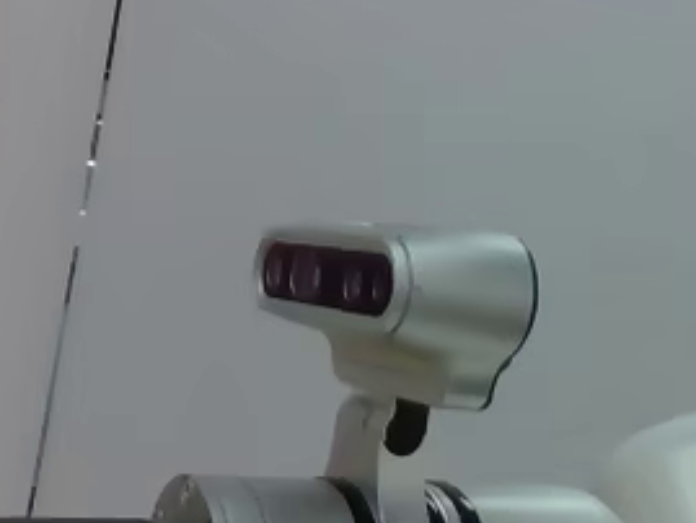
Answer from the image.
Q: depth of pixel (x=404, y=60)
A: approximately 93.1 cm
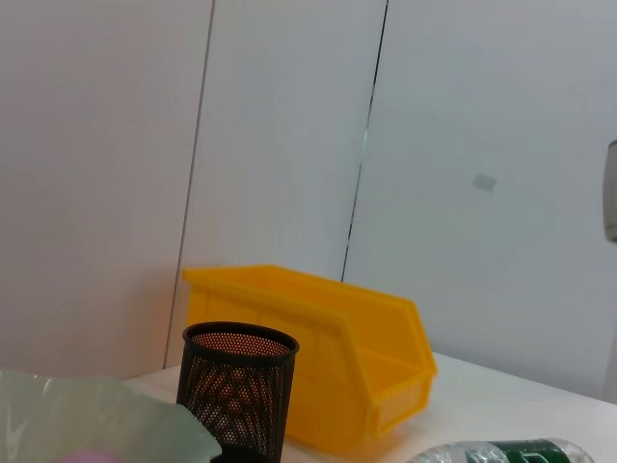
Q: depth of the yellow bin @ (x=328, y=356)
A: approximately 47.4 cm
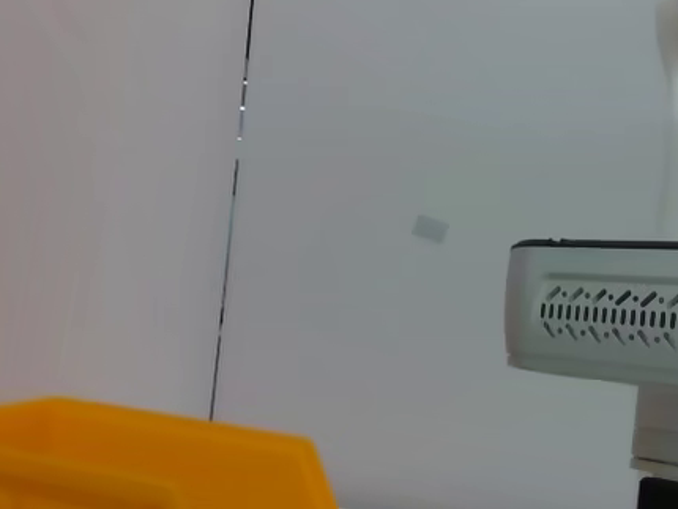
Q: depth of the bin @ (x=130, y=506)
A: approximately 43.7 cm
